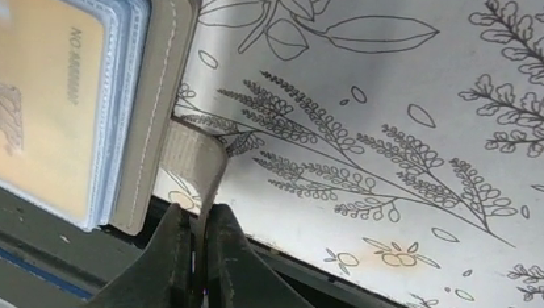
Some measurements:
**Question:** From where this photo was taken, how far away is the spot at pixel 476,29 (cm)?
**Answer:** 10.3 centimetres

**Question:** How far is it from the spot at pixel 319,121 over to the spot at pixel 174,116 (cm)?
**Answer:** 4.0 centimetres

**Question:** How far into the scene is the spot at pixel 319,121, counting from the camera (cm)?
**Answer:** 13.1 centimetres

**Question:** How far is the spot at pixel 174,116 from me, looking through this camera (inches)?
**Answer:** 5.8 inches

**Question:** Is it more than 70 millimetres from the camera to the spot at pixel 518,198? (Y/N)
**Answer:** Y

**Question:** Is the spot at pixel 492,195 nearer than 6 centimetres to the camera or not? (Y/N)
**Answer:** N

